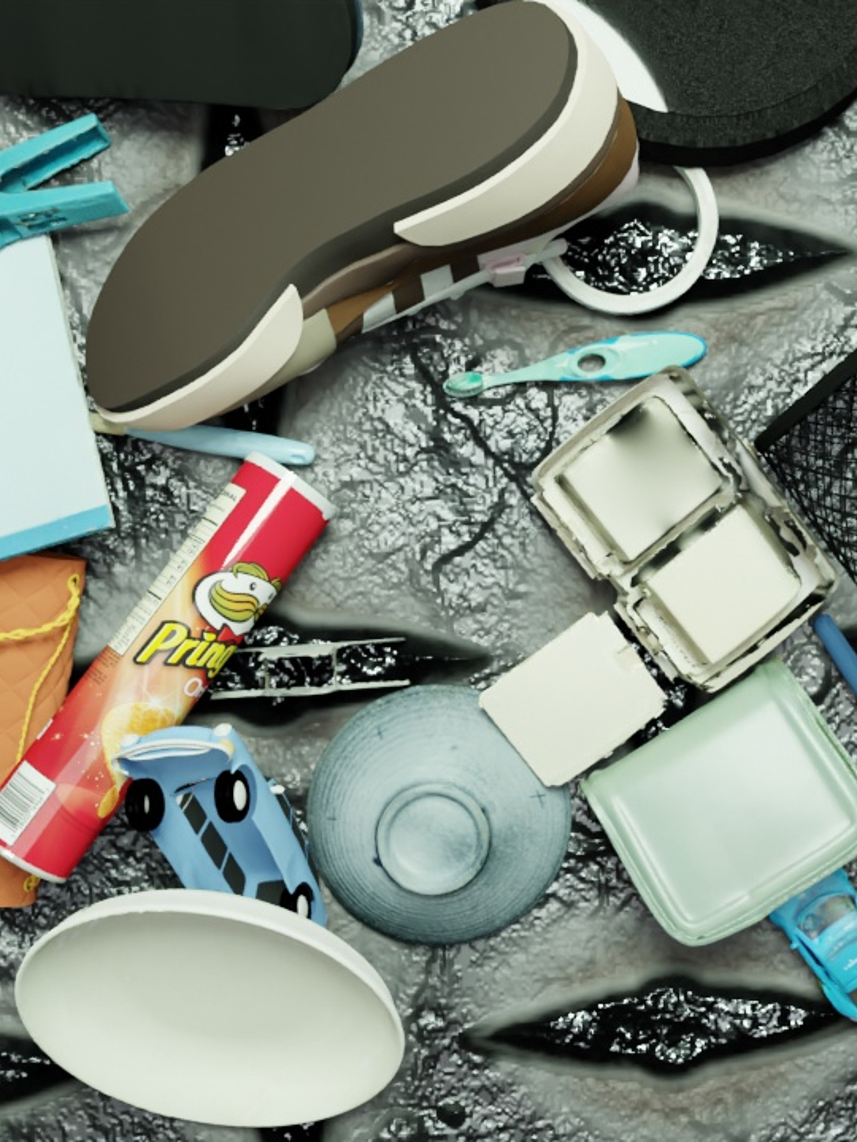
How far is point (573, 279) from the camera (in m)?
0.726
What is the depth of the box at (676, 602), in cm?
72.2
